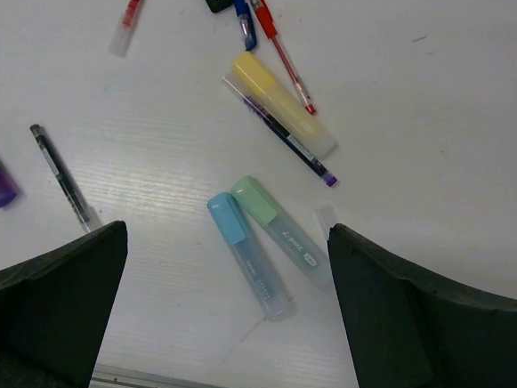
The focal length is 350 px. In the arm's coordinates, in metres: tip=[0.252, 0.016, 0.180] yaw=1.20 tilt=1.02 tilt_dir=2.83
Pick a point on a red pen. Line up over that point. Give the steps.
Red pen: pixel (300, 87)
Going straight down, the gripper lands at: (253, 233)
Error right in the image ~ 0.044 m
Error up in the image ~ 0.132 m
Image right, in the arm's axes = (cos(yaw), sin(yaw)) = (cos(1.20), sin(1.20)) = (0.362, 0.932)
Image up, in the arm's axes = (-sin(yaw), cos(yaw)) = (-0.932, 0.362)
Move = error right * image right + error up * image up = 0.044 * (0.362, 0.932) + 0.132 * (-0.932, 0.362) = (-0.107, 0.089) m
Goal = tip + move = (0.252, 0.016) + (-0.107, 0.089) = (0.145, 0.105) m
Distance to move = sqrt((-0.107)**2 + 0.089**2) = 0.139 m
Already lined up (within 0.02 m)? 0.139 >= 0.02, so no
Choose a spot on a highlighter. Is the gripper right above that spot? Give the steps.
Highlighter: pixel (266, 89)
Going straight down, the gripper lands at: (253, 233)
Error right in the image ~ 0.013 m
Error up in the image ~ 0.125 m
Image right, in the arm's axes = (cos(yaw), sin(yaw)) = (cos(1.20), sin(1.20)) = (0.362, 0.932)
Image up, in the arm's axes = (-sin(yaw), cos(yaw)) = (-0.932, 0.362)
Move = error right * image right + error up * image up = 0.013 * (0.362, 0.932) + 0.125 * (-0.932, 0.362) = (-0.112, 0.057) m
Goal = tip + move = (0.252, 0.016) + (-0.112, 0.057) = (0.140, 0.073) m
Distance to move = sqrt((-0.112)**2 + 0.057**2) = 0.126 m
Lined up (within 0.02 m)? 0.126 >= 0.02, so no
